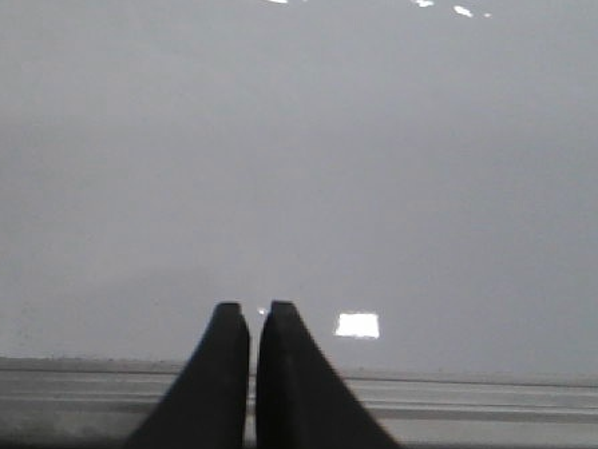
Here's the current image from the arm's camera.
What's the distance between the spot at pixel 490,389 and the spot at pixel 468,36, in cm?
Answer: 9.1 cm.
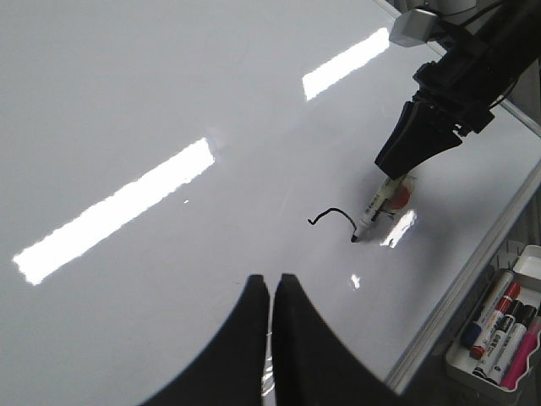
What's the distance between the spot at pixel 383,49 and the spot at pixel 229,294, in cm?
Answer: 44.1 cm.
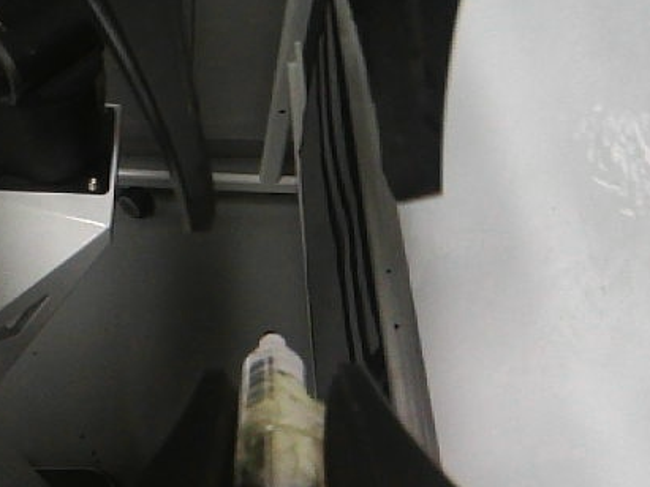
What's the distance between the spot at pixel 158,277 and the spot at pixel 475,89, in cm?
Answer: 100.0 cm.
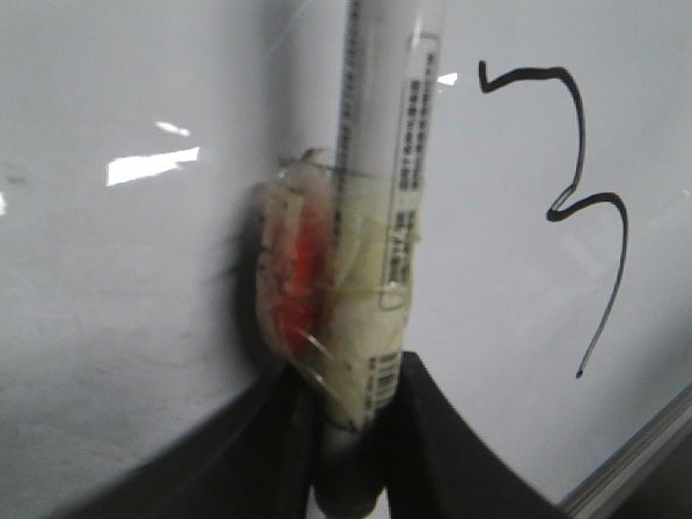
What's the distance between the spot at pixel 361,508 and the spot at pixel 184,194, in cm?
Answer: 5.9 cm.
